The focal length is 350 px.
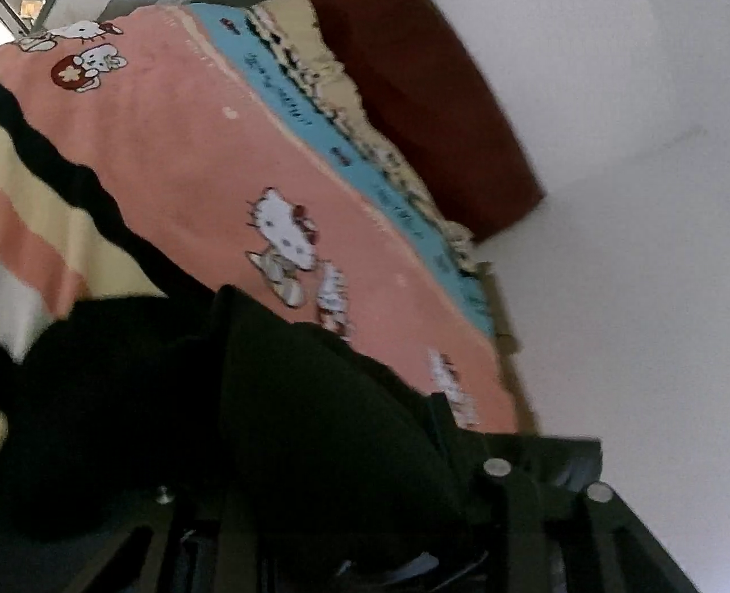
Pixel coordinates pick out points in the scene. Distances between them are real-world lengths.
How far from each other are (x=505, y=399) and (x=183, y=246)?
3.633 ft

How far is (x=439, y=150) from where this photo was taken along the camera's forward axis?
137.4 cm

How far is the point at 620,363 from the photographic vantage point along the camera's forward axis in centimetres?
95.8

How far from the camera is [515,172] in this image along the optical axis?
1460 millimetres

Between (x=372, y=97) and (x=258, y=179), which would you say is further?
(x=372, y=97)

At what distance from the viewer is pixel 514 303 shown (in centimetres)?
142.6

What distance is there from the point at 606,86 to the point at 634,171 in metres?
0.48

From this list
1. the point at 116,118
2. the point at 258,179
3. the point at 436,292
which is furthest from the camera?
the point at 436,292

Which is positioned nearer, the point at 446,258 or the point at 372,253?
the point at 372,253

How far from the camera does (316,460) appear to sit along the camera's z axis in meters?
0.08

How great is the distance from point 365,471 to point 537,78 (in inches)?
67.50

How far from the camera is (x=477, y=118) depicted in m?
1.28

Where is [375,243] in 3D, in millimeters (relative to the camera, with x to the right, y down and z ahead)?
(25, -127, 829)

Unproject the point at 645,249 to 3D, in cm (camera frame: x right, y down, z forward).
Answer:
(116.5, -21.5, 110.5)

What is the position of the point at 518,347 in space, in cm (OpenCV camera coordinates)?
(61.1, 20.1, 128.3)

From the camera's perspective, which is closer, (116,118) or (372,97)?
(116,118)

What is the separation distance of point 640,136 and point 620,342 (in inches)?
47.21

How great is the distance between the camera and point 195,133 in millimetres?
412

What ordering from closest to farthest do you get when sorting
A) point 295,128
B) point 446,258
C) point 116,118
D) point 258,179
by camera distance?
point 116,118, point 258,179, point 295,128, point 446,258

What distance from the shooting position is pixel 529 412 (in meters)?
1.09

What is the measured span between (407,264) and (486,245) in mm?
950

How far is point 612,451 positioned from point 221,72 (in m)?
1.42

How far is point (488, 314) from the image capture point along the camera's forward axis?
1454mm
